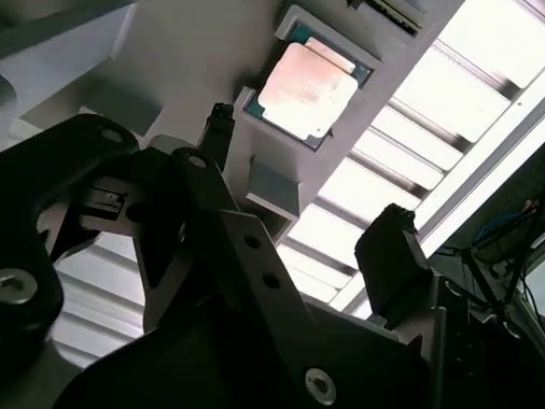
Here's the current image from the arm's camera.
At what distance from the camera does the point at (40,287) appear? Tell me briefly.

Maybe 63 millimetres.

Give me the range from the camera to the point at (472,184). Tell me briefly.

Somewhere near 278 millimetres.

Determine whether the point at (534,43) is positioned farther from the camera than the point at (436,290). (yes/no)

yes

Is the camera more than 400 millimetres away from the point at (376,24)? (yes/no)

no

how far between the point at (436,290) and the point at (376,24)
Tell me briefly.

Approximately 158 millimetres.

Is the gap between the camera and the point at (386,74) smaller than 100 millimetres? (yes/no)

no

